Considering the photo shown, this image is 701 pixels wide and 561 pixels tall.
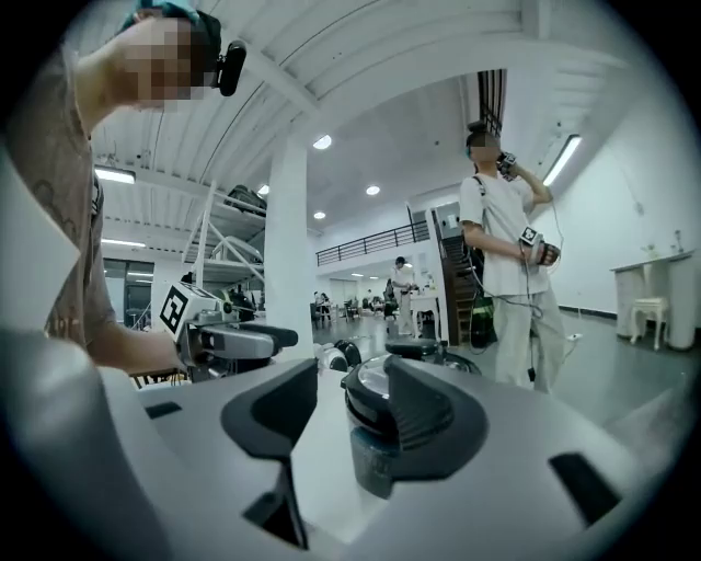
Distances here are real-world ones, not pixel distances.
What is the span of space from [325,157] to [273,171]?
15.057ft

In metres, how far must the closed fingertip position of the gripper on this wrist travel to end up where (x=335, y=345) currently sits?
1.690

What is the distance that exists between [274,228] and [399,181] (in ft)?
21.568

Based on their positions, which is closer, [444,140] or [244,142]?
[244,142]

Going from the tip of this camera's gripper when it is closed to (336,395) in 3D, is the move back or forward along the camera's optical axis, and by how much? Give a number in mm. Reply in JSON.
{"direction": "forward", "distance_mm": 469}

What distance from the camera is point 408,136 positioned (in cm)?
408.3

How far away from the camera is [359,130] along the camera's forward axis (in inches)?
154.04

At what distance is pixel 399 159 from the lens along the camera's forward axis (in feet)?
16.444

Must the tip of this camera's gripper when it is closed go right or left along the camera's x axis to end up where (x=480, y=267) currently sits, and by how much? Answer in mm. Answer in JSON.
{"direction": "right", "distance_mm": 718}

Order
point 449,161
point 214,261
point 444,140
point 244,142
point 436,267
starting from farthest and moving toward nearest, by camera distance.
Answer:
point 449,161, point 444,140, point 436,267, point 244,142, point 214,261

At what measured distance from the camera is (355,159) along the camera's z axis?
494.5 centimetres

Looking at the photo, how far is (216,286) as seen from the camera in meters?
1.687

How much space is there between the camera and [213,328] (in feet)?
0.532

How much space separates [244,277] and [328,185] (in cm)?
570.2

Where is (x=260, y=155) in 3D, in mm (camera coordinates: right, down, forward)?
(-1069, -1452, 1548)

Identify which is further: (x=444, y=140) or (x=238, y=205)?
(x=444, y=140)

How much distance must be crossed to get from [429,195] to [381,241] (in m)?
2.931

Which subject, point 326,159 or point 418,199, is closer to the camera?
point 326,159

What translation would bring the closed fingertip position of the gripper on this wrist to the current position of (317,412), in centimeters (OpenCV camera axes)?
(-10.6, 41.1, 35.9)

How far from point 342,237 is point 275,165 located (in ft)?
21.159

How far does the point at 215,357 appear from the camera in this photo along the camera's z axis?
0.511 ft

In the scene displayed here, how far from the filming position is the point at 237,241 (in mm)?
1142

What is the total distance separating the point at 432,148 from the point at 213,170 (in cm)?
625.8

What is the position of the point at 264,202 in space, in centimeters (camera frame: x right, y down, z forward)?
(-73.9, -64.7, 125.8)

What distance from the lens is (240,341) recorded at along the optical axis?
0.493ft

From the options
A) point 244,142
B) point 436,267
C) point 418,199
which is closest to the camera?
point 244,142

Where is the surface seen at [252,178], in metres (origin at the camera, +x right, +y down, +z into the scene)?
(-1.201, -1.219, 1.673)
